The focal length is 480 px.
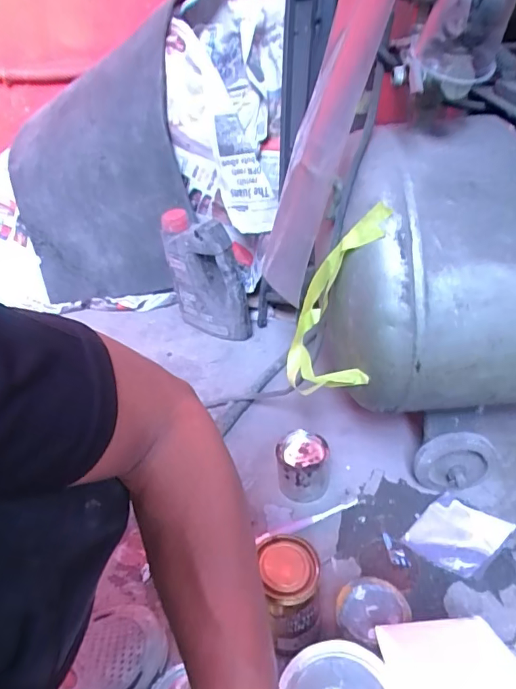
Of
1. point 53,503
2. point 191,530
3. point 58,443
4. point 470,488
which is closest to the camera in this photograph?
point 58,443

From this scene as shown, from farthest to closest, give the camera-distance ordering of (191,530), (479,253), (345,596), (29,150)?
(29,150)
(345,596)
(479,253)
(191,530)

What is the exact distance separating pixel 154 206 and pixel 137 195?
42 millimetres

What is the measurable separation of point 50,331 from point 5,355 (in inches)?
1.51

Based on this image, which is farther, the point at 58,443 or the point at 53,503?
the point at 53,503

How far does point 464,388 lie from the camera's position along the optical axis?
51.2cm

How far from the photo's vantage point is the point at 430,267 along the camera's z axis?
17.54 inches

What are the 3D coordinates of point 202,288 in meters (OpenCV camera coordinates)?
(-0.115, -0.115, 0.988)

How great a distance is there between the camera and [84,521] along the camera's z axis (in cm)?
26.8

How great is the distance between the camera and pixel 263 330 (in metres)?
1.059

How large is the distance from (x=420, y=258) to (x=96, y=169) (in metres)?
0.847

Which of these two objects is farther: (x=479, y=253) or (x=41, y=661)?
(x=479, y=253)

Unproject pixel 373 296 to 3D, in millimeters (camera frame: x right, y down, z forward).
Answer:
(113, -47, 469)

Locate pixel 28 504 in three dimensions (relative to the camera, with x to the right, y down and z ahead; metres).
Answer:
(-0.116, 0.081, 0.243)

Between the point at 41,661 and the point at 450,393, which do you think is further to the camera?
the point at 450,393

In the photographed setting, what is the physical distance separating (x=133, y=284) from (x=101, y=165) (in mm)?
282

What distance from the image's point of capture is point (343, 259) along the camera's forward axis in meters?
0.491

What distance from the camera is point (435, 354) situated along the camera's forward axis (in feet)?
1.556

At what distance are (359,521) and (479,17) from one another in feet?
1.892

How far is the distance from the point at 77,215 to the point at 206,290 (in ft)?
1.331

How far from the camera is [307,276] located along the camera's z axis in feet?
1.825

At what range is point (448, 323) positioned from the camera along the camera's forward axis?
1.503 feet

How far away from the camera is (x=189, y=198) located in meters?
1.051
